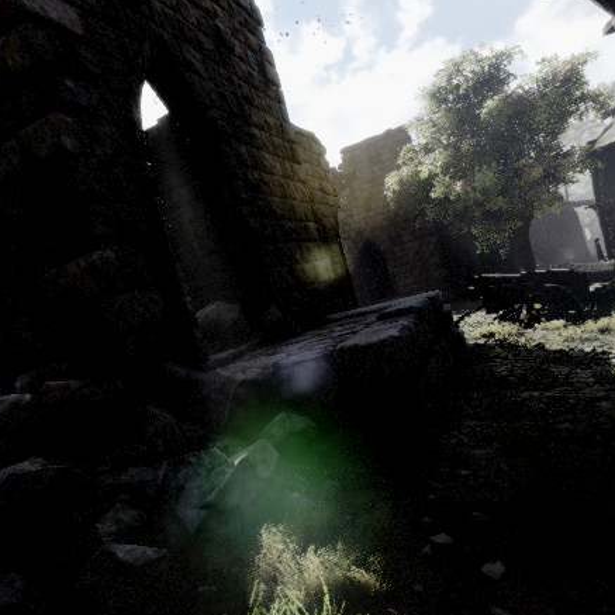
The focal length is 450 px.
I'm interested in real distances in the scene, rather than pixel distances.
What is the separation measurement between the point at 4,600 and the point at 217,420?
191 cm

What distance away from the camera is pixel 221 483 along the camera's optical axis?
2485mm

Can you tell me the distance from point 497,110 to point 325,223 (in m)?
9.57

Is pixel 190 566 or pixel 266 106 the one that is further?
pixel 266 106

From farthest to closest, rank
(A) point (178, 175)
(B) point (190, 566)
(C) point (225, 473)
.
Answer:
(A) point (178, 175) > (C) point (225, 473) > (B) point (190, 566)

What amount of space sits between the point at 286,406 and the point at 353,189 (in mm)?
25047

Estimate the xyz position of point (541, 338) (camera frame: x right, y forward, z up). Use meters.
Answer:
(4.59, 8.77, -0.60)

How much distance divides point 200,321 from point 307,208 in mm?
3840

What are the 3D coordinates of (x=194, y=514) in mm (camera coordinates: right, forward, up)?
(-590, 2371, -1086)

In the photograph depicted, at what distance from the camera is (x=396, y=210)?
27014 millimetres

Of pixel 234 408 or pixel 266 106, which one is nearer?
pixel 234 408

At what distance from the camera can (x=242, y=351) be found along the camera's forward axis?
568 centimetres

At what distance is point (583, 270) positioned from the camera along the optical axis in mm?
11599

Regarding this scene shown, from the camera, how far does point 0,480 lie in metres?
2.25

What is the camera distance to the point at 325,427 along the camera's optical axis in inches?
159

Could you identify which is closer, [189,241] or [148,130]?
[148,130]

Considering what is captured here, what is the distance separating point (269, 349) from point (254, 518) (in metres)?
2.87

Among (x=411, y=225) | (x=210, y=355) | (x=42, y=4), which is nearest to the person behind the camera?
(x=42, y=4)

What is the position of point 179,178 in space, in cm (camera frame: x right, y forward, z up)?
(-289, 1023, 293)

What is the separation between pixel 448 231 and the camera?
27.3 m

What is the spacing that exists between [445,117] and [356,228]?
9.29 metres

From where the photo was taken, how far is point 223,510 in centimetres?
245

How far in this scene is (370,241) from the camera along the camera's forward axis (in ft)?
90.7
